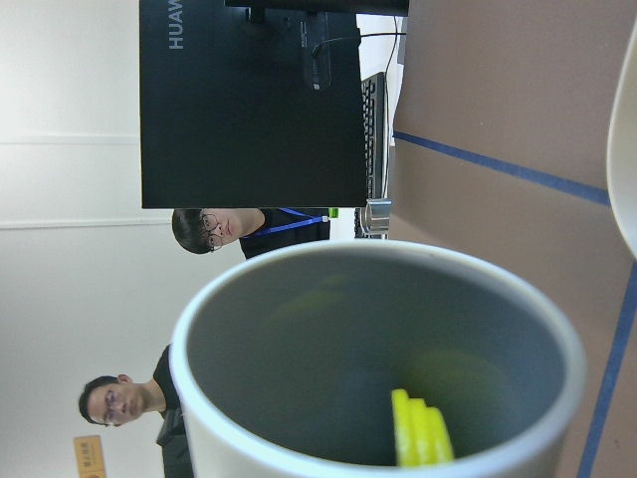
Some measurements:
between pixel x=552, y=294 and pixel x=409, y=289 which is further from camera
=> It's pixel x=552, y=294.
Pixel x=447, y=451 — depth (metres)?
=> The camera is 0.110 m from pixel x=447, y=451.
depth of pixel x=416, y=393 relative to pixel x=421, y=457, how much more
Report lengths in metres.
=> That's about 0.037 m.
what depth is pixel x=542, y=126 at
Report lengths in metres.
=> Depth: 0.367 m.
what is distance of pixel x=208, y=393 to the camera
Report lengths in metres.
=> 0.111 m from the camera.
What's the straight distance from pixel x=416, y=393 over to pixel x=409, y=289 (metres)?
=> Best guess: 0.035 m.
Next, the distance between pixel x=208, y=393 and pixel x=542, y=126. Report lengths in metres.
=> Around 0.352 m, point to point.
